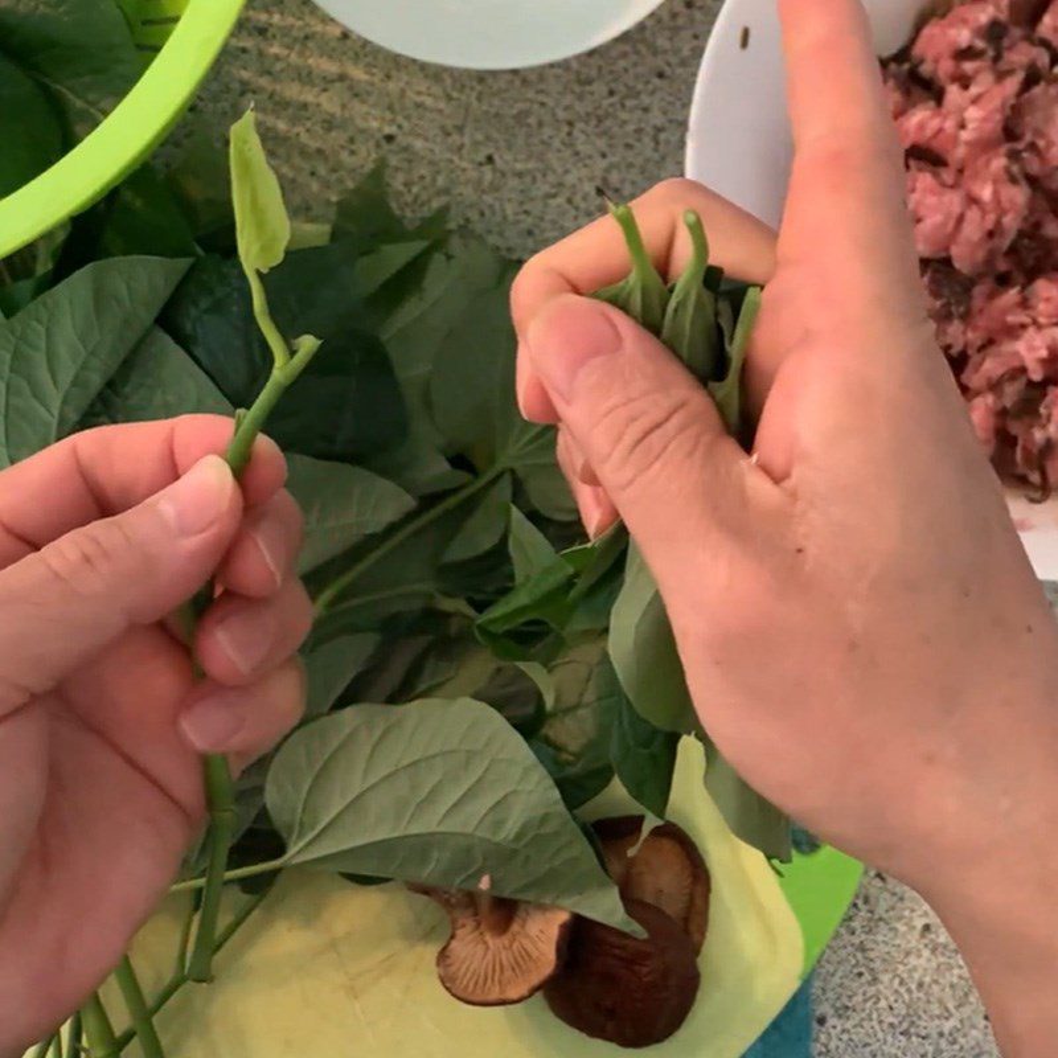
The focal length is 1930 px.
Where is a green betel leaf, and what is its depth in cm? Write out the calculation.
Position in the image: (435, 807)
Edges: (277, 757), (612, 884)
Size in pixels = sqrt((612 - 277)^2 + (884 - 757)^2) = 358 px
Physical size ≈ 9.9 cm
Distance from the camera = focal length * physical size / size in pixels = 1930 * 9.9 / 358 = 53.4 cm
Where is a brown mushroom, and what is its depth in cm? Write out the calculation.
Position in the image: (497, 946)
Edges: (448, 939), (564, 955)
Size in pixels = sqrt((564 - 448)^2 + (955 - 939)^2) = 117 px
Physical size ≈ 3.3 cm
Distance from the camera = focal length * physical size / size in pixels = 1930 * 3.3 / 117 = 54.4 cm
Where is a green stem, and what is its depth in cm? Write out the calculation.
Position in the image: (203, 599)
Edges: (197, 980), (261, 287)
Size in pixels = sqrt((261 - 197)^2 + (980 - 287)^2) = 696 px
Physical size ≈ 17.4 cm
Distance from the camera = focal length * physical size / size in pixels = 1930 * 17.4 / 696 = 48.2 cm
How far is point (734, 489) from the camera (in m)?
0.42
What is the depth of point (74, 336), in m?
0.53
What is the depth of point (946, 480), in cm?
43.0
